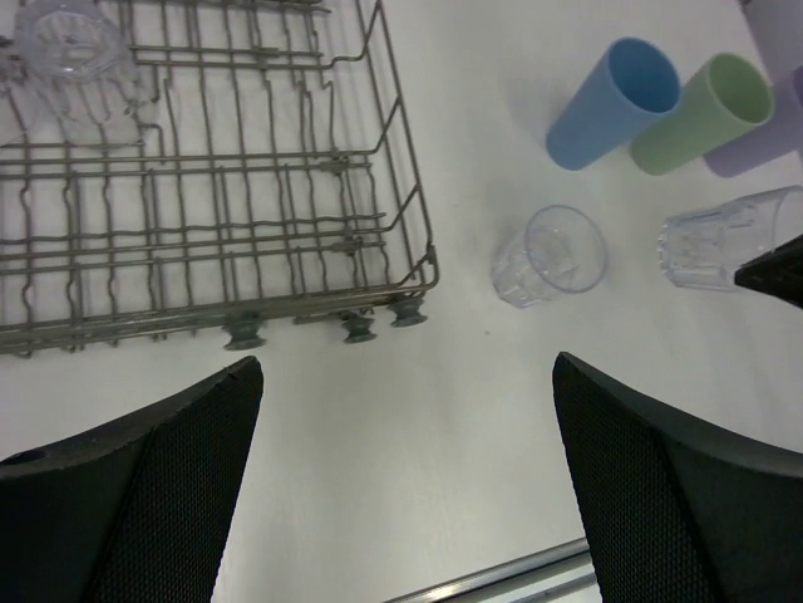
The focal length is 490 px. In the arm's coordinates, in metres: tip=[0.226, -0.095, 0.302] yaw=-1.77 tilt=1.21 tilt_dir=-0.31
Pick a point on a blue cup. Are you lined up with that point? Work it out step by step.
Blue cup: pixel (617, 93)
Going straight down, the gripper lands at: (312, 428)
Error right in the picture ≈ 0.247 m
Error up in the picture ≈ 0.291 m
Picture right, in the arm's axes = (cos(yaw), sin(yaw)) = (cos(-1.77), sin(-1.77)) = (-0.198, -0.980)
Picture up, in the arm's axes = (-sin(yaw), cos(yaw)) = (0.980, -0.198)
Move = error right × picture right + error up × picture up = 0.247 × (-0.198, -0.980) + 0.291 × (0.980, -0.198) = (0.236, -0.300) m
New position = tip + move = (0.226, -0.095) + (0.236, -0.300) = (0.462, -0.395) m
Distance to move = √(0.236² + (-0.300)²) = 0.382 m
Lined up (within 0.02 m)? 0.382 ≥ 0.02, so no
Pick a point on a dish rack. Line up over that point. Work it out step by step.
Dish rack: pixel (266, 201)
Going straight down, the gripper lands at: (312, 428)
Error right in the picture ≈ -0.053 m
Error up in the picture ≈ 0.202 m
Picture right, in the arm's axes = (cos(yaw), sin(yaw)) = (cos(-1.77), sin(-1.77)) = (-0.198, -0.980)
Picture up, in the arm's axes = (-sin(yaw), cos(yaw)) = (0.980, -0.198)
Move = error right × picture right + error up × picture up = -0.053 × (-0.198, -0.980) + 0.202 × (0.980, -0.198) = (0.208, 0.012) m
New position = tip + move = (0.226, -0.095) + (0.208, 0.012) = (0.434, -0.083) m
Distance to move = √(0.208² + 0.012²) = 0.208 m
Already lined up (within 0.02 m)? 0.208 ≥ 0.02, so no
